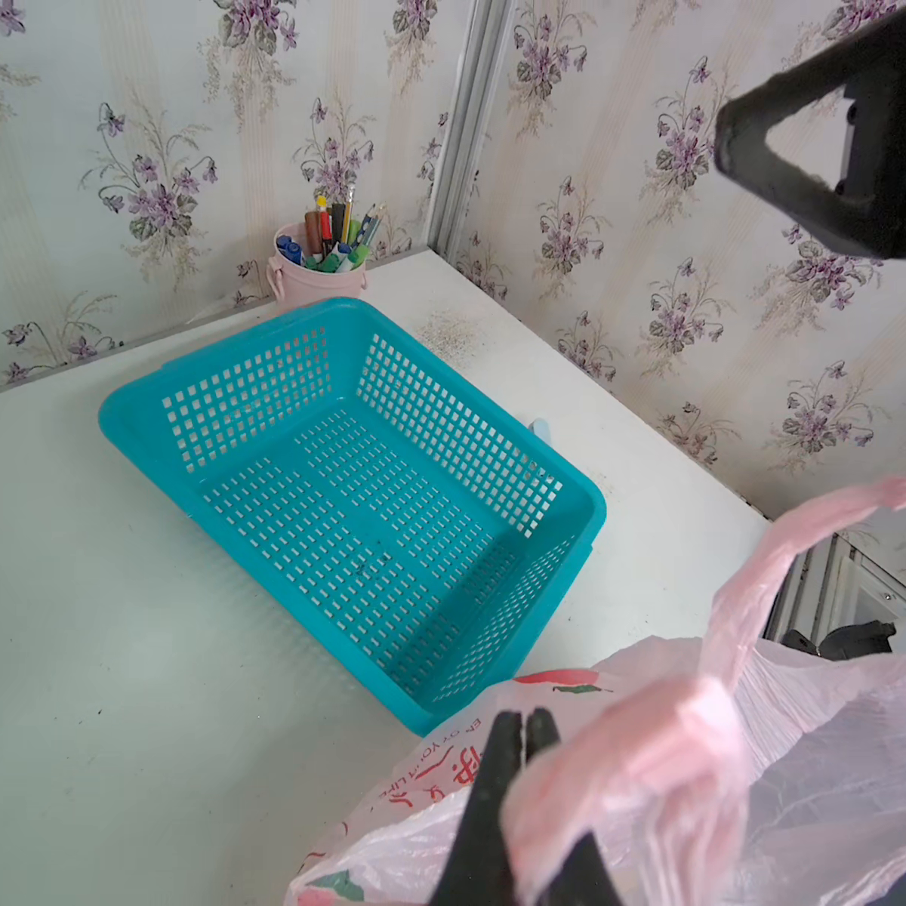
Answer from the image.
The separation between the fingertips and the teal basket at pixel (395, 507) measures 0.44 meters.
